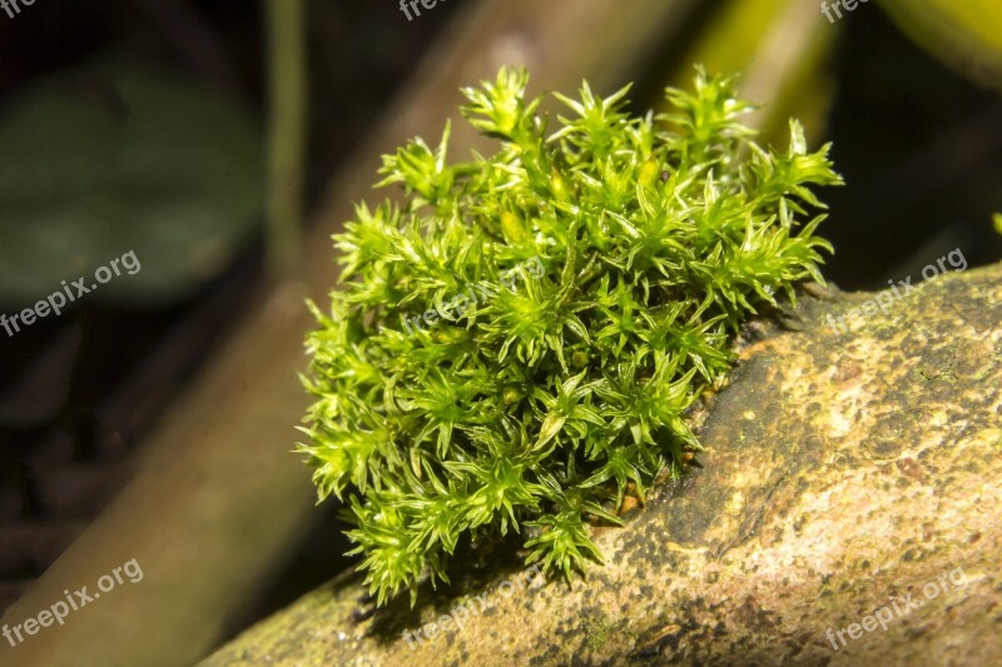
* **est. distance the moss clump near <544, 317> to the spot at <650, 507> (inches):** 0.4
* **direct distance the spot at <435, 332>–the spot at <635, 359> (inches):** 0.3
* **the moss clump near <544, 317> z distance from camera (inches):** 2.0
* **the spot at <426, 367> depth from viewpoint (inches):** 2.1
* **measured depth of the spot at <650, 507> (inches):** 2.0
